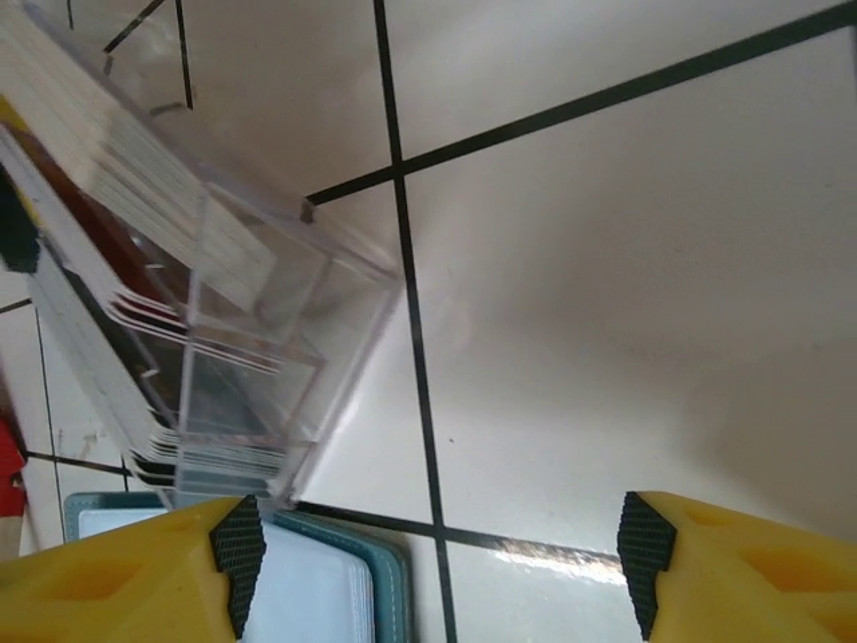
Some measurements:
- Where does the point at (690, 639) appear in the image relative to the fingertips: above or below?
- In the image, the point at (690, 639) is below the fingertips.
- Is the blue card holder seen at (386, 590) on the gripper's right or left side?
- Looks like left.
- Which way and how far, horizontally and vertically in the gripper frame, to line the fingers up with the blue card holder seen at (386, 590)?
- Move the gripper 14 millimeters left and 65 millimeters down.
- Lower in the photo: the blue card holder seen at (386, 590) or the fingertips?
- The blue card holder seen at (386, 590) is lower in the photo.
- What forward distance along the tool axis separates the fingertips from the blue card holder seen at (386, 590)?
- 35 millimeters or so.
